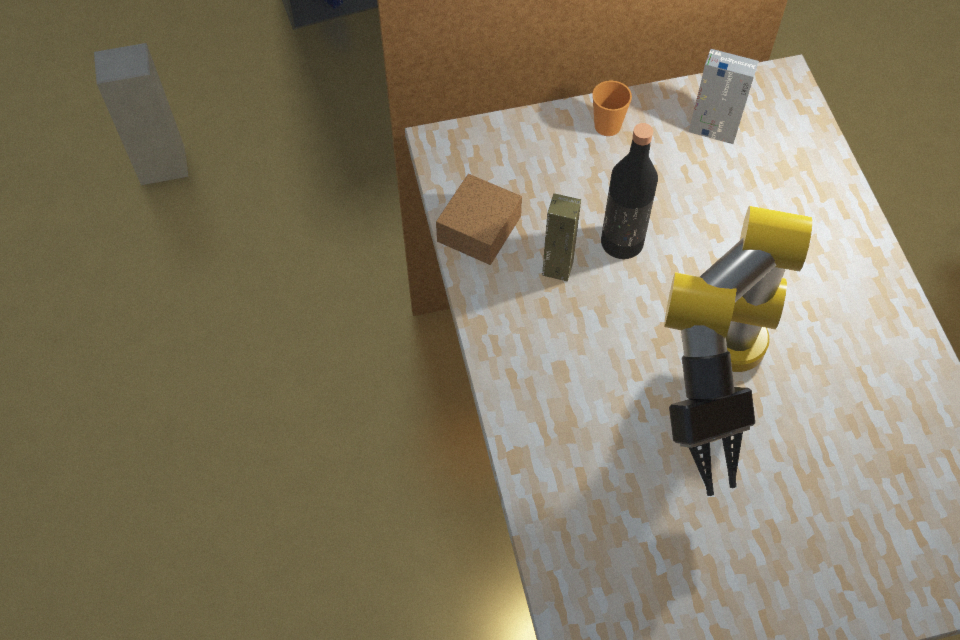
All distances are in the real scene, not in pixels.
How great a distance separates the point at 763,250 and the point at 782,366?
13.09 inches

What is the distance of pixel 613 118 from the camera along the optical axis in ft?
6.662

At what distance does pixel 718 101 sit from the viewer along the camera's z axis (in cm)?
199.5

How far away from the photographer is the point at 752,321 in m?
1.714

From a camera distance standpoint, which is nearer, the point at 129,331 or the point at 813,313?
the point at 813,313

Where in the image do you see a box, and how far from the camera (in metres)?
(722,95), 1.980 metres

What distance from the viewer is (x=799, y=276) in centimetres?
193.0

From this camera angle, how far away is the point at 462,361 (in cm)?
286.8

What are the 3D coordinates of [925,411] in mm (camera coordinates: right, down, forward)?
(718, 147, 1800)

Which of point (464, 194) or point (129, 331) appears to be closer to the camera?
point (464, 194)

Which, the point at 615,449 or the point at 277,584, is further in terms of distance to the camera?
the point at 277,584

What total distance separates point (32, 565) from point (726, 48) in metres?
1.945

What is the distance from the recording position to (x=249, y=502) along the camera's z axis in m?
2.679

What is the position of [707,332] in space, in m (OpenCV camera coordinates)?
(0.322, 0.018, 1.583)

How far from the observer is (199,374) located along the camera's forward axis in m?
2.852

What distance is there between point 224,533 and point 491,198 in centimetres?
118.1

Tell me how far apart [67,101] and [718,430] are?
2453 millimetres

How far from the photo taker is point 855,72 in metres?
3.356
